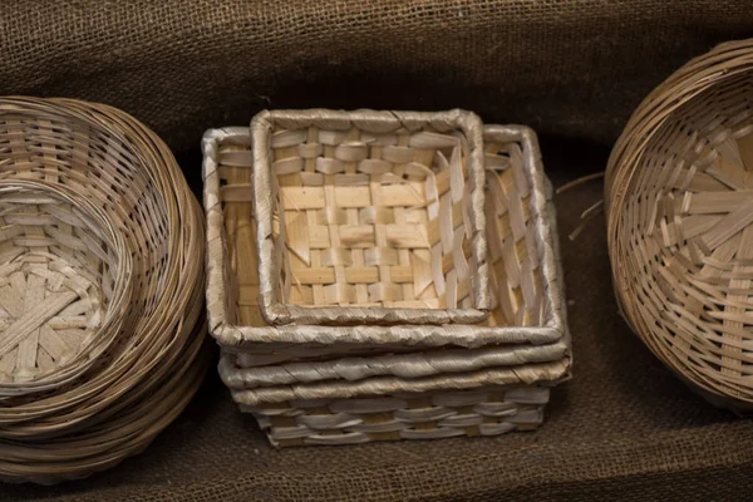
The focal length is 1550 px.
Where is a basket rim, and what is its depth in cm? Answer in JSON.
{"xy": [388, 333], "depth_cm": 92.9}
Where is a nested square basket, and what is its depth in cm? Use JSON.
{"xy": [394, 355], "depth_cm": 95.4}
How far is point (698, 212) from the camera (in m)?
1.071
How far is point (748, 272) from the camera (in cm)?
105.3
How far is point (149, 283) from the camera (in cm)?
100.6
